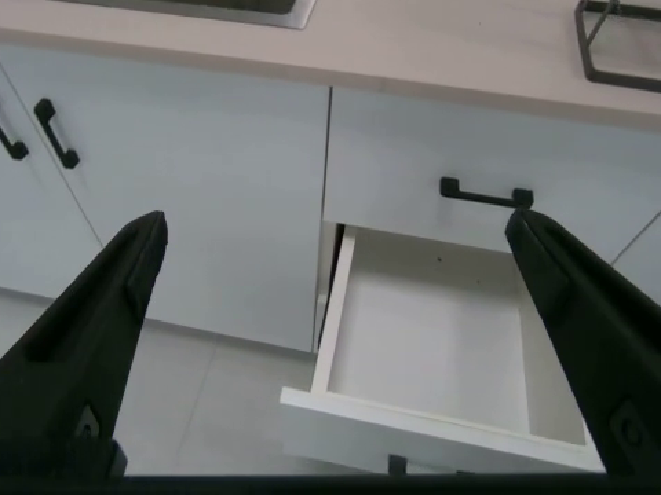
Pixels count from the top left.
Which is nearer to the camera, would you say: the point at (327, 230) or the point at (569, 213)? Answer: The point at (569, 213)
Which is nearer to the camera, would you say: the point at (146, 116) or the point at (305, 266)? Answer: The point at (146, 116)
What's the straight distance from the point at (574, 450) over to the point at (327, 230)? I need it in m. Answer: 0.366 m
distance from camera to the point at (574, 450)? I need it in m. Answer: 0.457 m
